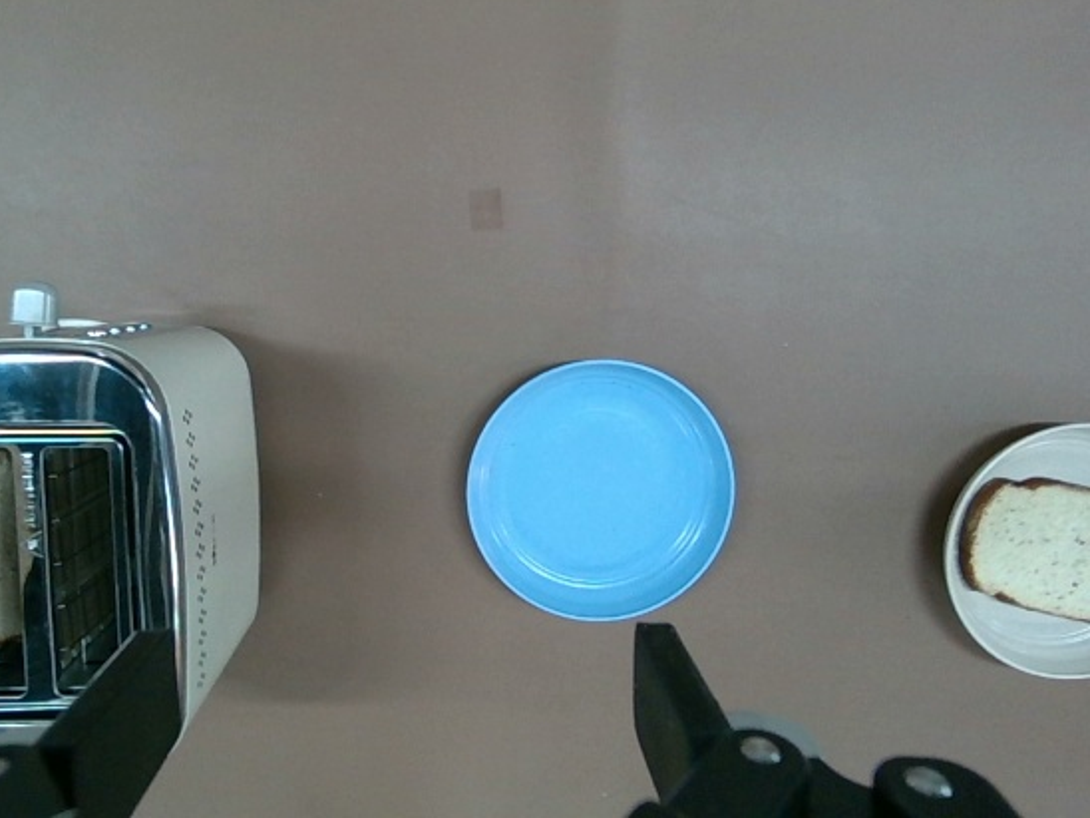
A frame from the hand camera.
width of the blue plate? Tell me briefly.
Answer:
The real width of the blue plate is roughly 19.7 cm.
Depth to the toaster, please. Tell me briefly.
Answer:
The toaster is at a depth of 40.4 cm.
